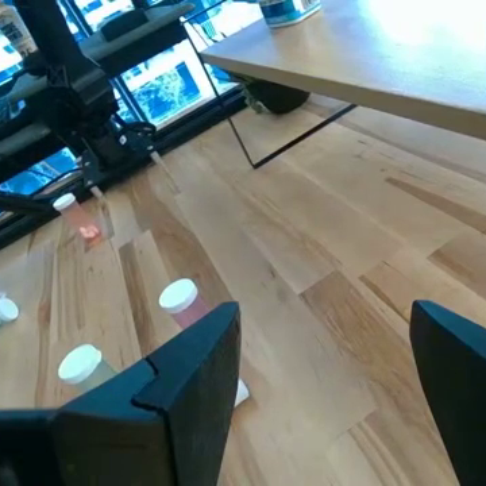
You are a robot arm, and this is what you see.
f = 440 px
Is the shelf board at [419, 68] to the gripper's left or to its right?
right
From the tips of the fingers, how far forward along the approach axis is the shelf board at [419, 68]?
5.1in
